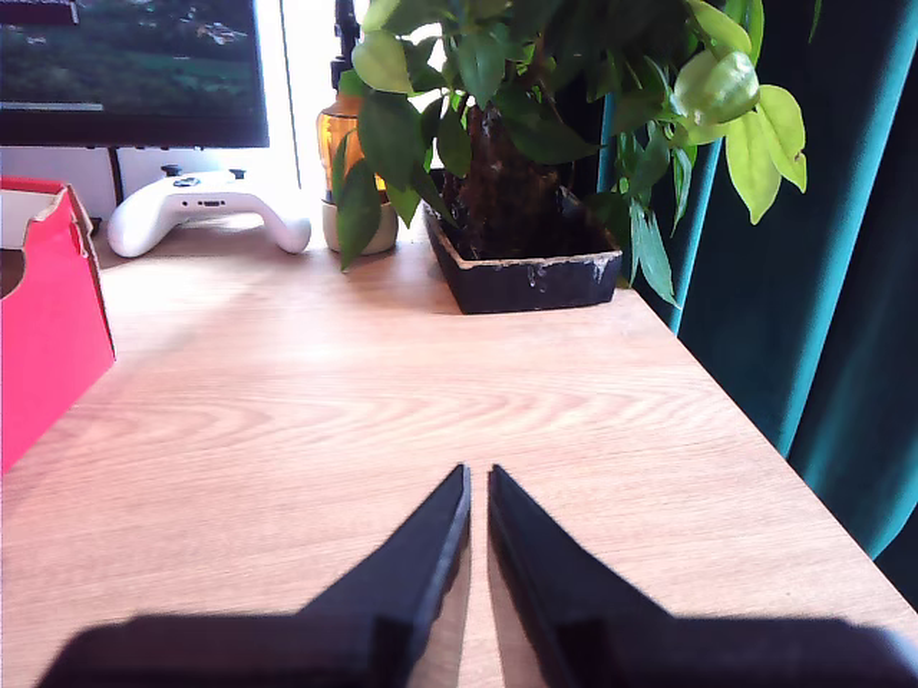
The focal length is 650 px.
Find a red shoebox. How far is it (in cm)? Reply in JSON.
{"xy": [50, 323], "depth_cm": 33.5}
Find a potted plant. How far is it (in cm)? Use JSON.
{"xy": [504, 187], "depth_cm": 49.2}
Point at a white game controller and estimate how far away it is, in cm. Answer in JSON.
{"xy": [208, 208], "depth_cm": 53.0}
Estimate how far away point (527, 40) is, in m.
0.38
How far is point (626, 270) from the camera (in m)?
0.50
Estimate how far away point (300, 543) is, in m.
0.28
